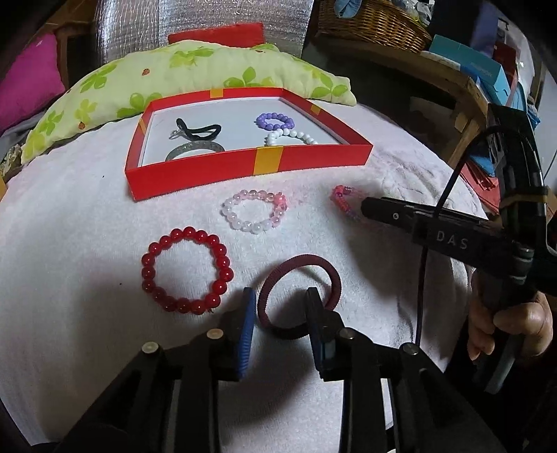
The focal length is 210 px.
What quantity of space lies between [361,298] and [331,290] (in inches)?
0.88

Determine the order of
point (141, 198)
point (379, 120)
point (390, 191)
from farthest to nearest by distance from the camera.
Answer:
point (379, 120) > point (390, 191) > point (141, 198)

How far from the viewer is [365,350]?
66mm

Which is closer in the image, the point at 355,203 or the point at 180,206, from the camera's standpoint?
the point at 180,206

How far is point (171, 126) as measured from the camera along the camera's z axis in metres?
0.251

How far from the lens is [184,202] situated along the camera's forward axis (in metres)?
0.164

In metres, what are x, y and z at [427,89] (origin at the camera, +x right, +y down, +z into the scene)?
(0.617, -0.620, 0.549)

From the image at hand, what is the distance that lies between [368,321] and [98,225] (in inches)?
8.84

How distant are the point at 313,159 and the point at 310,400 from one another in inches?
8.09

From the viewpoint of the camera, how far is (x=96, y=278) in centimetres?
10.9

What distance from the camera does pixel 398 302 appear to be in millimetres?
134

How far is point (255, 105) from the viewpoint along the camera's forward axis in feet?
1.076

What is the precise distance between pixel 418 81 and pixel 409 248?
3.059 feet

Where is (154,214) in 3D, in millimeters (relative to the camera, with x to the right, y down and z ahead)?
(-101, -20, 152)

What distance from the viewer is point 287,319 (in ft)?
0.394

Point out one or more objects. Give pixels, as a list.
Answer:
- pale pink bead bracelet [256,215]
- red bead bracelet [186,270]
- dark red hair band [299,296]
- white bead bracelet [292,133]
- pink blanket [70,227]
- black hair tie [198,130]

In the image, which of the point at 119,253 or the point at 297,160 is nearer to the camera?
the point at 119,253

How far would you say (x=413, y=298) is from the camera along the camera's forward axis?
5.41 inches
